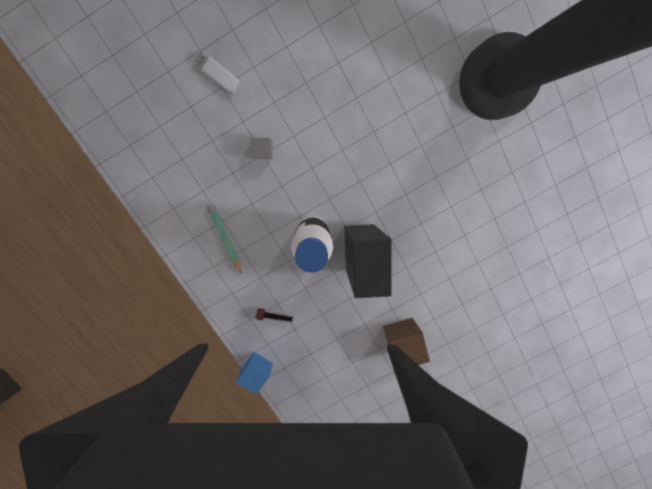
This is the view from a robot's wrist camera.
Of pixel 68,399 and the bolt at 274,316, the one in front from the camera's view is the bolt at 274,316.
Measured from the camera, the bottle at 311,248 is 27.5 cm away.
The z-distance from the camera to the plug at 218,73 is 34.8 cm.
